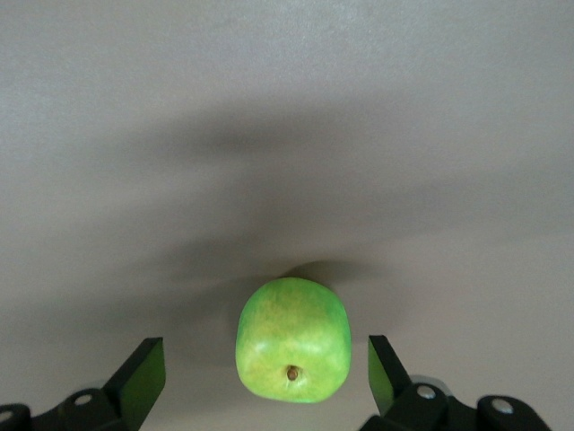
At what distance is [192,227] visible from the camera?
247 mm

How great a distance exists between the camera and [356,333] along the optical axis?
0.934 ft

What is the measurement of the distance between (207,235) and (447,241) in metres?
0.172

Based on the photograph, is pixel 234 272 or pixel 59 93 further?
pixel 234 272

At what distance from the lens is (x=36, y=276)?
0.874 ft

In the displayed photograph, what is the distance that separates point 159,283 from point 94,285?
0.170 ft

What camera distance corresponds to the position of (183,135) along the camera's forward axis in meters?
0.220

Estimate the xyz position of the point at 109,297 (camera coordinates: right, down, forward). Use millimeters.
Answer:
(-142, 64, 273)

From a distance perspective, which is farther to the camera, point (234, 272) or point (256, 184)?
point (234, 272)

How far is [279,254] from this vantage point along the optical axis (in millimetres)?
255

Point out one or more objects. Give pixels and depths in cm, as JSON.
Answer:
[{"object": "apple", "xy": [292, 351], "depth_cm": 21.4}]

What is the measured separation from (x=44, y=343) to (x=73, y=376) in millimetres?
42

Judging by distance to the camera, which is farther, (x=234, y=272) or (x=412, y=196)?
(x=234, y=272)

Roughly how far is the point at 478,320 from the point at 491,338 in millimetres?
25

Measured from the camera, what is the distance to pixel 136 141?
22.2cm

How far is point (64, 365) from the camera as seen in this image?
305mm

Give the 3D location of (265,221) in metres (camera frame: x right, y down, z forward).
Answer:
(-0.016, 0.003, 0.244)

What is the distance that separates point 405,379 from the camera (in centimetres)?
11.5
